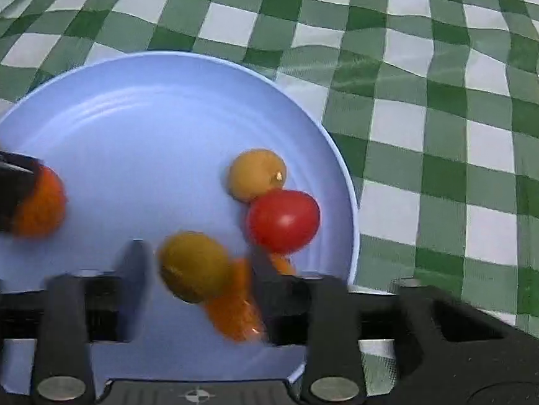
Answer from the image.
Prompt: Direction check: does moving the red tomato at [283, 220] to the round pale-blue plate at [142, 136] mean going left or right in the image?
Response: left

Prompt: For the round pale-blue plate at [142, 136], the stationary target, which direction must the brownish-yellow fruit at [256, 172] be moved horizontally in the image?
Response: left

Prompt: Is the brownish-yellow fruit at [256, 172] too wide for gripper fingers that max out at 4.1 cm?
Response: no

